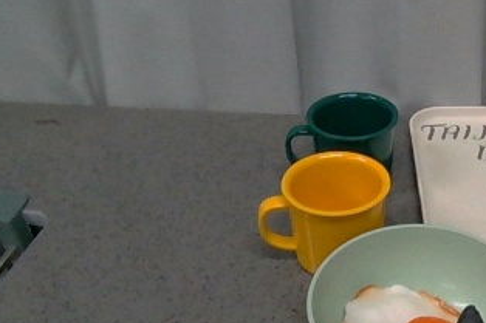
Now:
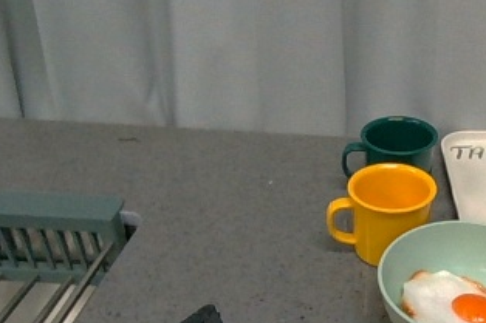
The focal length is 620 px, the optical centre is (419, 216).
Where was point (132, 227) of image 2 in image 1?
[37, 229]
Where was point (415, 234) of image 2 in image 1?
[359, 243]
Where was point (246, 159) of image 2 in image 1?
[182, 144]
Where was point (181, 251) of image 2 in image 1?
[89, 259]
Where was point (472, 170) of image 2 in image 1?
[444, 154]
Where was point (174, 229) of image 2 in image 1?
[84, 232]
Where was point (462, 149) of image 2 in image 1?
[434, 127]
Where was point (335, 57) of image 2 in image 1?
[282, 23]
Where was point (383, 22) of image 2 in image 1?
out of view
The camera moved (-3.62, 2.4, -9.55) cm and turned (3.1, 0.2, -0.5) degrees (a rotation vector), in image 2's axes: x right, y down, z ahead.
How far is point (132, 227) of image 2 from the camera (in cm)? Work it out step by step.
Same point in image 1: (37, 229)
Lens distortion: too large to triangulate
Depth by eye ≈ 60.3 cm
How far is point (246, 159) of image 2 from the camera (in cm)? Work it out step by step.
Same point in image 1: (182, 144)
Lens distortion: small
Without the rotation = (182, 144) rotated by (-3.1, -0.2, 0.5) degrees = (181, 176)
Parallax in x = 181 - 246 = -65 px
Pixels from centre = 181 - 419 = -238 px
Depth = (focal length × move right - pixels from centre × move ahead) / parallax = (620 × (-3.62) - (-238) × (-9.55)) / (-65) = (-2244.4 - 2272.9) / (-65) = -4517.3 / (-65) = 69.5 cm
